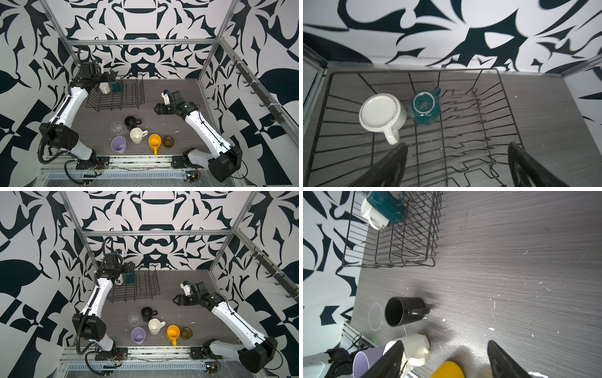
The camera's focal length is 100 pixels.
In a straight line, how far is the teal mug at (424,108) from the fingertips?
0.149 m

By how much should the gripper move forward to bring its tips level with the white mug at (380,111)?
0.125 m

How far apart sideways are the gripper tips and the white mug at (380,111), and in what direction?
left by 0.167 m

